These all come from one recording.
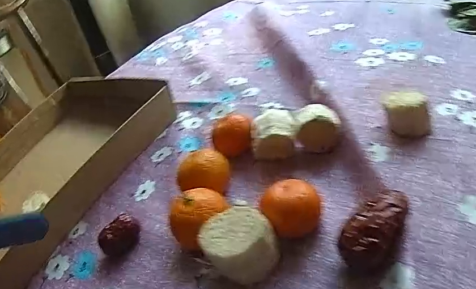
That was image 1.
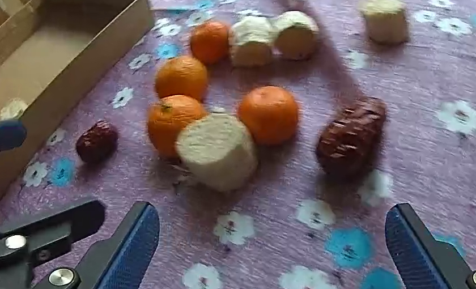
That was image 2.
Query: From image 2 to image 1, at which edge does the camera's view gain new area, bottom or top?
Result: Top.
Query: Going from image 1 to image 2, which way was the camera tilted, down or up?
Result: Down.
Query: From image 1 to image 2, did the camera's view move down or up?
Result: Down.
